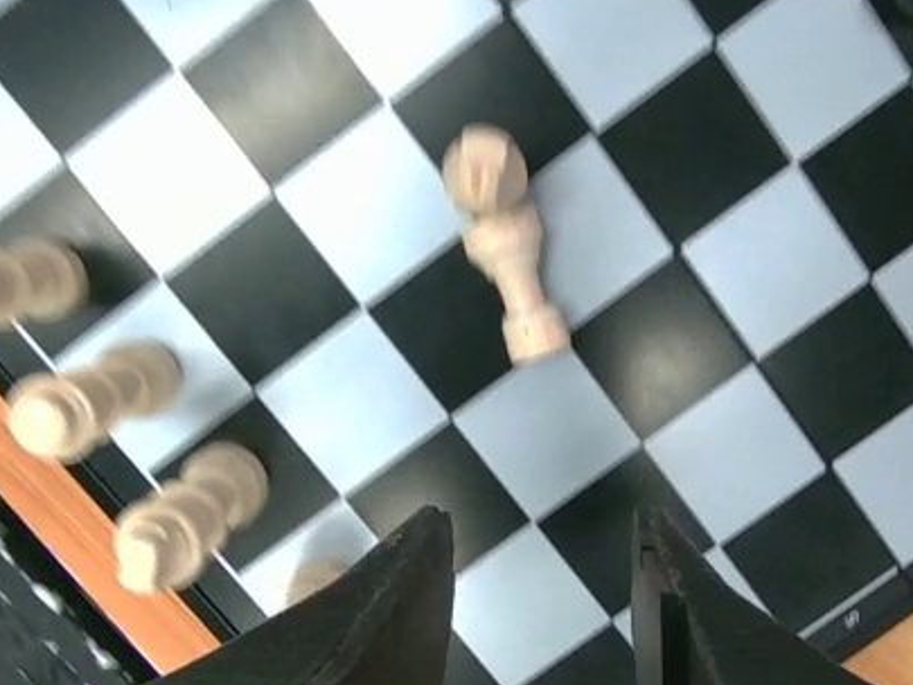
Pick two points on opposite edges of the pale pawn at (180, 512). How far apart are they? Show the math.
Real size ≈ 1.5 cm
Edges: (159, 491), (216, 548)
Size in the image = √((216 − 159)² + (548 − 491)²) = 81 px
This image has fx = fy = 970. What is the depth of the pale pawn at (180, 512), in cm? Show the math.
Distance from the camera = focal length × real size / size in the image = 970 × 1.5 / 81 = 18.0 cm
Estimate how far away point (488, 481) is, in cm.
22.6
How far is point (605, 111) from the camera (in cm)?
21.0
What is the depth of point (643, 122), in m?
0.211
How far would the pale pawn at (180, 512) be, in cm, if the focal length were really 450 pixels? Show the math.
Distance from the camera = focal length × real size / size in the image = 450 × 1.5 / 81 = 8.3 cm
